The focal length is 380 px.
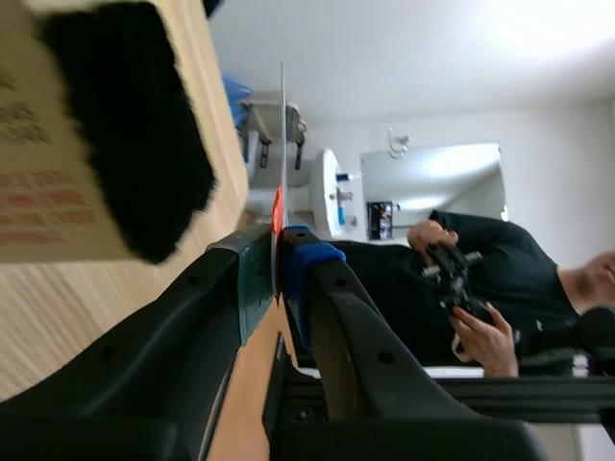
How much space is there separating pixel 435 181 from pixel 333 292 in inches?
116.02

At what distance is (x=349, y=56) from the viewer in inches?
75.04

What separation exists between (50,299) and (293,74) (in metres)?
2.035

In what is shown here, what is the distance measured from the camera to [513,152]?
100.43 inches

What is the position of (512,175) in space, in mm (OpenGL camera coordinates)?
(1359, 364, -2547)

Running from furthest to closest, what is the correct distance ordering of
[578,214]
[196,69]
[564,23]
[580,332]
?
[578,214]
[564,23]
[580,332]
[196,69]

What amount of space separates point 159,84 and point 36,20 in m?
0.050

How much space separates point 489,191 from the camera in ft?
8.882

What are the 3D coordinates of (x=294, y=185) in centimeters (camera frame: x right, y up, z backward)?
(-13.6, 30.6, -270.5)

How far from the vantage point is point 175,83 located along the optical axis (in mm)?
169

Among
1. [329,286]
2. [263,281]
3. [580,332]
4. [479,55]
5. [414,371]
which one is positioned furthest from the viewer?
[479,55]

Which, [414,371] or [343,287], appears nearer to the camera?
[414,371]

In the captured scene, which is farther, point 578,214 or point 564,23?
point 578,214

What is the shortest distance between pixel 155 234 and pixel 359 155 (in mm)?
2702

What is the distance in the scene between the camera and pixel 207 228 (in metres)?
0.474

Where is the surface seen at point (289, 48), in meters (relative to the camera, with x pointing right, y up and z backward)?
(-0.116, 0.880, -1.826)

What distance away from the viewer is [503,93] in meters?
2.311

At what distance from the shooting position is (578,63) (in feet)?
6.506

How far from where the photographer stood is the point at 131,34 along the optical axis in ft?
0.472

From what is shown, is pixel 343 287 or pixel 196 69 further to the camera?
pixel 196 69

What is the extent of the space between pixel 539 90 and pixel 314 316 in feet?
8.923

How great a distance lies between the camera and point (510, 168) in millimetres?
2550

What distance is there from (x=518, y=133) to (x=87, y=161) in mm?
2901
